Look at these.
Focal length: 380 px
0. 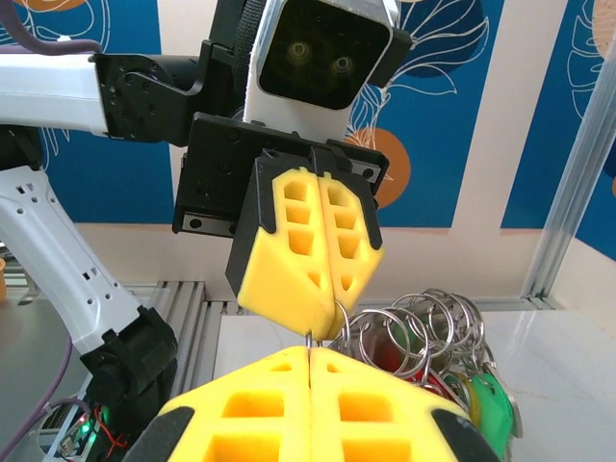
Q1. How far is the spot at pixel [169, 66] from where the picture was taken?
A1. 247 mm

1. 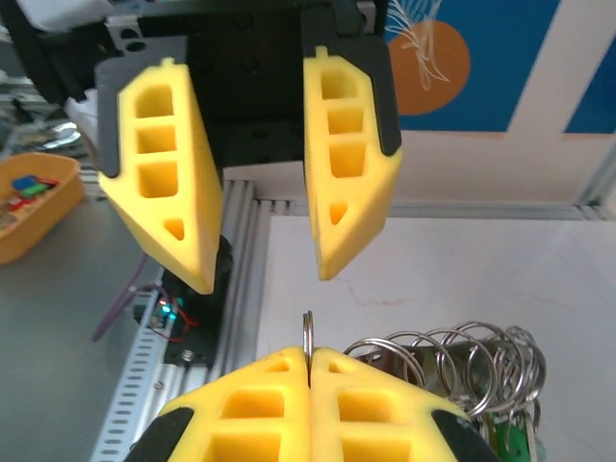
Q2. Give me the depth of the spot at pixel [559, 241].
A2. 687 mm

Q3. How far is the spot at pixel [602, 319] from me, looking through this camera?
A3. 567 mm

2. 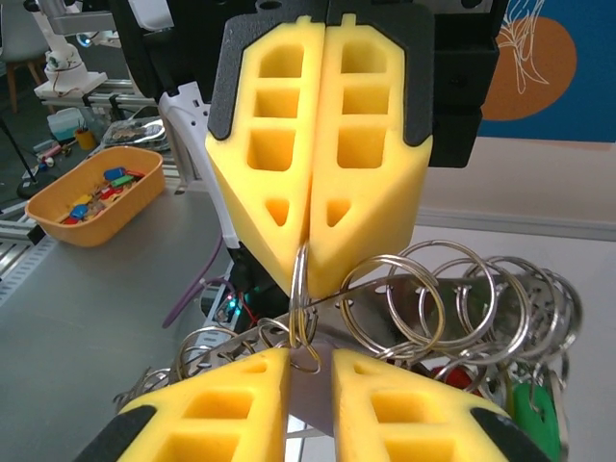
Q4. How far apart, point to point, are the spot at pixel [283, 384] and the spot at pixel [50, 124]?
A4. 3153 mm

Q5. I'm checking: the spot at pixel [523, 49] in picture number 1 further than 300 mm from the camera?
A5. Yes

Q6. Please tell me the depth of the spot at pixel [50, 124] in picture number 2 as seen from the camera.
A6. 2581 mm

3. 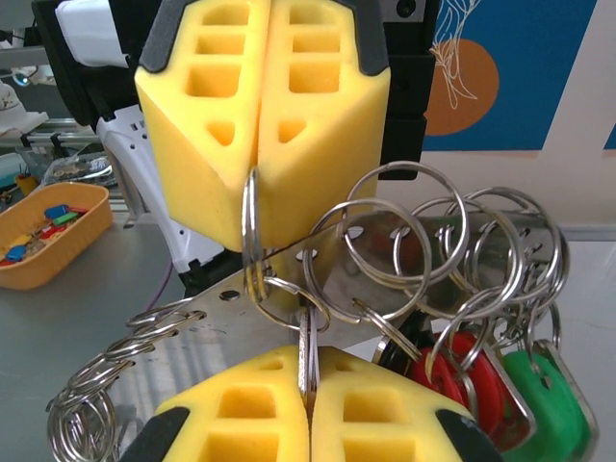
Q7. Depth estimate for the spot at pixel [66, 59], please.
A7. 368 mm

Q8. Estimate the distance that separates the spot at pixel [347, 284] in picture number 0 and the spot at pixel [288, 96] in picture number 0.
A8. 81 mm

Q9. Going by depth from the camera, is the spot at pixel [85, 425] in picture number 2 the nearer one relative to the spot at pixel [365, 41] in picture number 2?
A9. No

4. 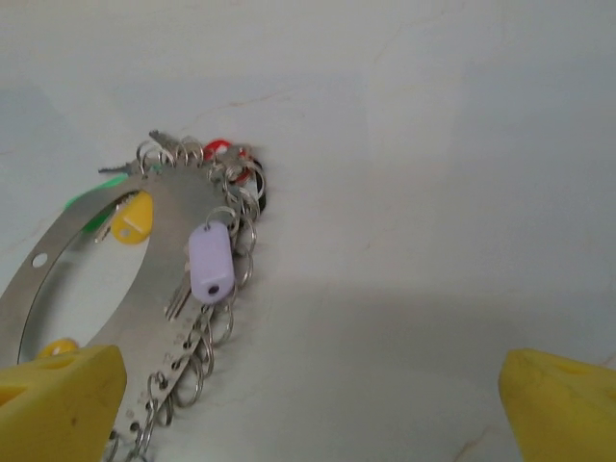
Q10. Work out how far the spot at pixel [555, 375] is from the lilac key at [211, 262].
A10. 149 mm

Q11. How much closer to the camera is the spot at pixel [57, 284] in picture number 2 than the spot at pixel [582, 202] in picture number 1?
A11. 194 mm

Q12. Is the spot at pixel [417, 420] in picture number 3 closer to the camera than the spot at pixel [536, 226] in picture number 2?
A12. Yes

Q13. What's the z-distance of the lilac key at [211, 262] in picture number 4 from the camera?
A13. 188 mm

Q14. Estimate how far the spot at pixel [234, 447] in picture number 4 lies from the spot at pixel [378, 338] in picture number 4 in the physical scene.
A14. 74 mm

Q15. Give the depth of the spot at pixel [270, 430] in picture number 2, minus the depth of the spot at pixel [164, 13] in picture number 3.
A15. -23 mm

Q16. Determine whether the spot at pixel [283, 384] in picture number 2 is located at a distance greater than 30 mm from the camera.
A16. Yes

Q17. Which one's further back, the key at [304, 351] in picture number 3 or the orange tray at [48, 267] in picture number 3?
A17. The orange tray

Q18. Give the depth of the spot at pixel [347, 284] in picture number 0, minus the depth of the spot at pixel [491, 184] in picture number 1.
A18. -676 mm

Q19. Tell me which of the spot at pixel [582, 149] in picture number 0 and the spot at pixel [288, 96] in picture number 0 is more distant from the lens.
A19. The spot at pixel [582, 149] in picture number 0

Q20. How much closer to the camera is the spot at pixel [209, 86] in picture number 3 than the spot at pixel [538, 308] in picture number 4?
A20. 87 mm

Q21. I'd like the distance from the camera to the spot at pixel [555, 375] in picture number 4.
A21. 75 mm

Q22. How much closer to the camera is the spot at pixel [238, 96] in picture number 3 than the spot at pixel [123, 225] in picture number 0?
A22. 618 mm

